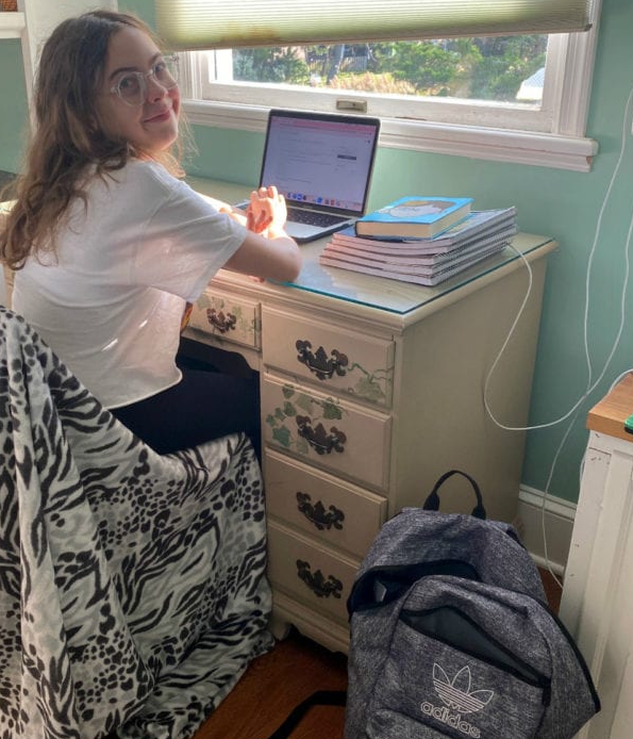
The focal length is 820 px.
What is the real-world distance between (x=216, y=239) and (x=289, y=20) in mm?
882

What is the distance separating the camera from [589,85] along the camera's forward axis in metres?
1.62

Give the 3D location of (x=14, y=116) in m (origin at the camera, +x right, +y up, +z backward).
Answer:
(-0.99, 0.83, -2.68)

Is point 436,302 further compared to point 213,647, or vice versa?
point 213,647

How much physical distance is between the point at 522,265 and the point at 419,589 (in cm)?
70

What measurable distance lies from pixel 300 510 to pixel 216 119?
114 centimetres

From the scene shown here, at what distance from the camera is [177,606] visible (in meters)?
1.60

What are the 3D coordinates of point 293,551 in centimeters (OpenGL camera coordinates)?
(-5, -37, -167)

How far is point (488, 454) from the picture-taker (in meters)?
1.78

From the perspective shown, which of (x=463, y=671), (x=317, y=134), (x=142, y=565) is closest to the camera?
(x=463, y=671)

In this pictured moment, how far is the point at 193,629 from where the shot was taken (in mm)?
1664

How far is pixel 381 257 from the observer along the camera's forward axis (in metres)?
1.48

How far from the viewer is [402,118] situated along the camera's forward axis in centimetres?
192

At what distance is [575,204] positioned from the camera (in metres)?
1.70

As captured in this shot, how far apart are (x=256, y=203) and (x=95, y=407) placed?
543 millimetres

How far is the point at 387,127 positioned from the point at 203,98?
66cm

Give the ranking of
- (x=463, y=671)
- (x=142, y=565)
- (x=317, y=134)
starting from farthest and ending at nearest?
(x=317, y=134)
(x=142, y=565)
(x=463, y=671)

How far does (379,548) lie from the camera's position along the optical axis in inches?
53.0

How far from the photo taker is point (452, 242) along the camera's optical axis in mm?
1447

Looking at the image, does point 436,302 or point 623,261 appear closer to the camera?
point 436,302

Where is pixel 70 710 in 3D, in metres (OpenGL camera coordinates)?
(-0.41, -0.56, -1.34)

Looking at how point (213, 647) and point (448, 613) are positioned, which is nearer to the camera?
point (448, 613)

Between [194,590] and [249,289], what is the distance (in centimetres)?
61
